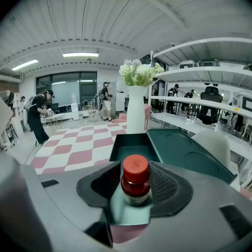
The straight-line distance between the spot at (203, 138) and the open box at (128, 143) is 591 mm.
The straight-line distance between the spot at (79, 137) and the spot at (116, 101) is 4037 mm.
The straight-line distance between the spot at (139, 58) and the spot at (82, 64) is 2973 mm.
